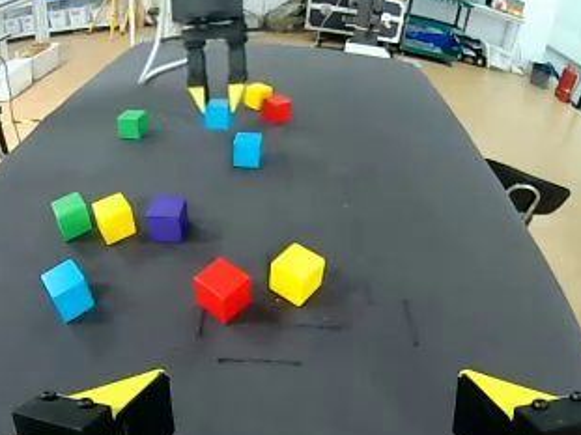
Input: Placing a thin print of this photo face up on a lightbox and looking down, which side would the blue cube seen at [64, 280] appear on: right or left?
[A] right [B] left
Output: B
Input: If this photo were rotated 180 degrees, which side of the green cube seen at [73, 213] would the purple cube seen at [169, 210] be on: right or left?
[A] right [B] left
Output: B
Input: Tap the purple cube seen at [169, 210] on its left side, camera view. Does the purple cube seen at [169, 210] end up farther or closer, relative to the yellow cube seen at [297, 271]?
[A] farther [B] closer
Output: B
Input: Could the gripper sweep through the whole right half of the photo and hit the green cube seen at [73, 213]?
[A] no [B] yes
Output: A
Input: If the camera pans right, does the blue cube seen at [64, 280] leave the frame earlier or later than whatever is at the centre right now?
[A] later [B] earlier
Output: B
